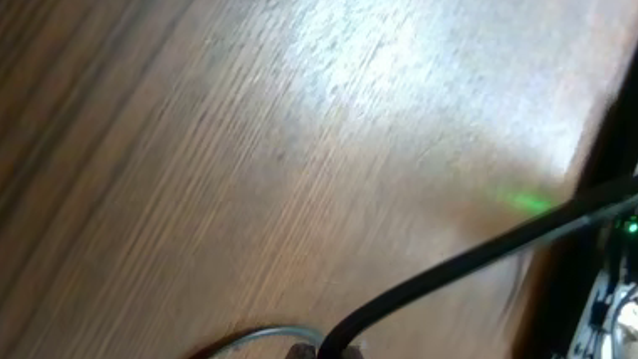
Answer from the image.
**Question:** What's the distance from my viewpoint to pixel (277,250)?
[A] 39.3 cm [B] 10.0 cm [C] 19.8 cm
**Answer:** C

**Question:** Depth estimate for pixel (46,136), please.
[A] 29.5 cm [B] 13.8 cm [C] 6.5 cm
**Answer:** B

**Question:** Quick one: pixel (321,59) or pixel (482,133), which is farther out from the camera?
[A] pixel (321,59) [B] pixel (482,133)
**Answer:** B

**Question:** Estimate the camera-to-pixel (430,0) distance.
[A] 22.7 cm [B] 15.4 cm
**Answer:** A

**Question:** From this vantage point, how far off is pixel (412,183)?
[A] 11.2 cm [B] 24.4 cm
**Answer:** B

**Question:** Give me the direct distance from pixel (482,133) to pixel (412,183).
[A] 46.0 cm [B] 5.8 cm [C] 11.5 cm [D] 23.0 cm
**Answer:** B

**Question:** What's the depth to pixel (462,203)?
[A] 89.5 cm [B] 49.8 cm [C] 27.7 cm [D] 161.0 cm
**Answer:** C

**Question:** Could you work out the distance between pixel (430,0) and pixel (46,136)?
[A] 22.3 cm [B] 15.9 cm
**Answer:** B

